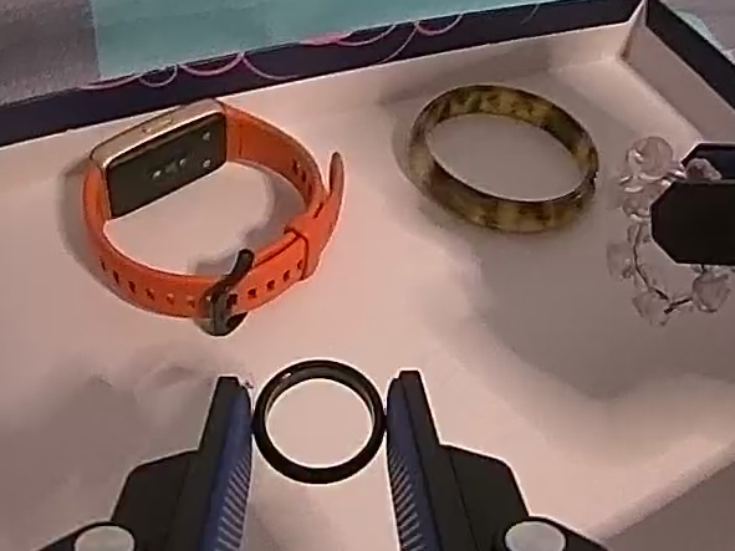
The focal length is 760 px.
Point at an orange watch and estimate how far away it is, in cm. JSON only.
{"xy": [137, 168], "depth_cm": 20.8}
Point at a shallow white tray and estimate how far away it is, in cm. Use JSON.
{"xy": [6, 392], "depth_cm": 17.4}
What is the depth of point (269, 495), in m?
0.161
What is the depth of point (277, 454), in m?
0.124
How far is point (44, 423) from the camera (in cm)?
16.9
